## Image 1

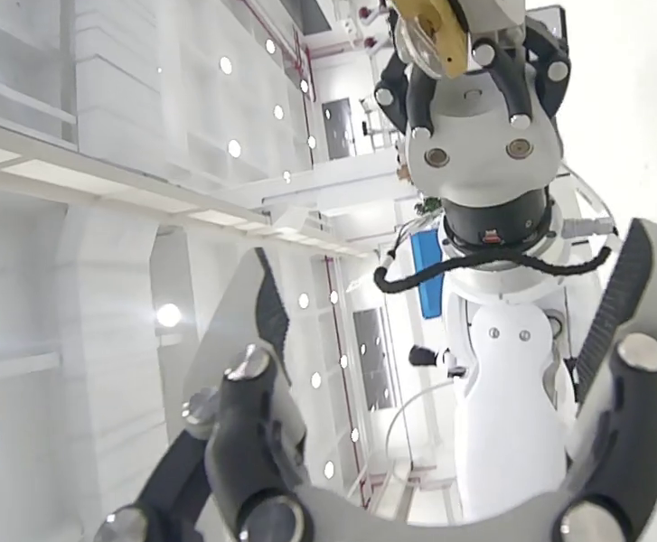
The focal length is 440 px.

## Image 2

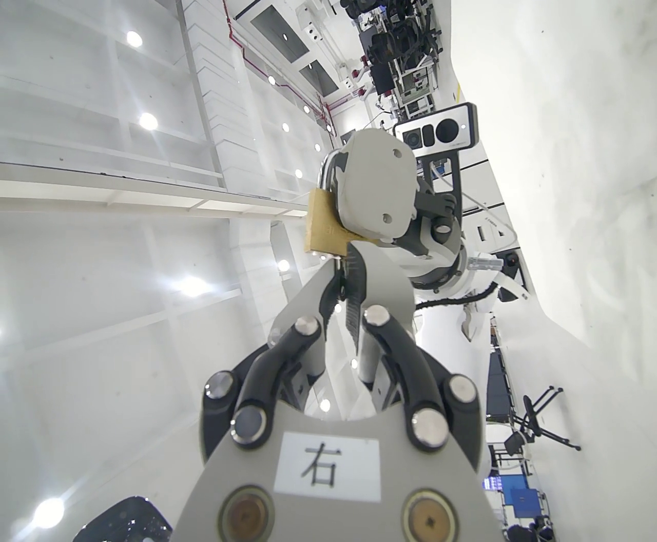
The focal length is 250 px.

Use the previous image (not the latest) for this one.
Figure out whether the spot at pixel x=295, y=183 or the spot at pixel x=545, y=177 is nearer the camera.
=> spot at pixel x=545, y=177
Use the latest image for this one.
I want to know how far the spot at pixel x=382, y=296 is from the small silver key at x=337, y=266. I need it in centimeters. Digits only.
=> 3
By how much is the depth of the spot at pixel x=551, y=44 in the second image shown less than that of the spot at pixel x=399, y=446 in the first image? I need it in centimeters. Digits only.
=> 656
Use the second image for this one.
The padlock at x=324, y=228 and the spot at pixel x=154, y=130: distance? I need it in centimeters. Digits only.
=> 477
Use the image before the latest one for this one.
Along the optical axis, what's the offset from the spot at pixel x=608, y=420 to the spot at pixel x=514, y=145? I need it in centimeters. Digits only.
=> 11
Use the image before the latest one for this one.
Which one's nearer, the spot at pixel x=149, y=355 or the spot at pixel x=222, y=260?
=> spot at pixel x=149, y=355
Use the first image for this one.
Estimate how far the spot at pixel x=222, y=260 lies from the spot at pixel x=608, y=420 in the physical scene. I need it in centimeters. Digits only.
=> 565
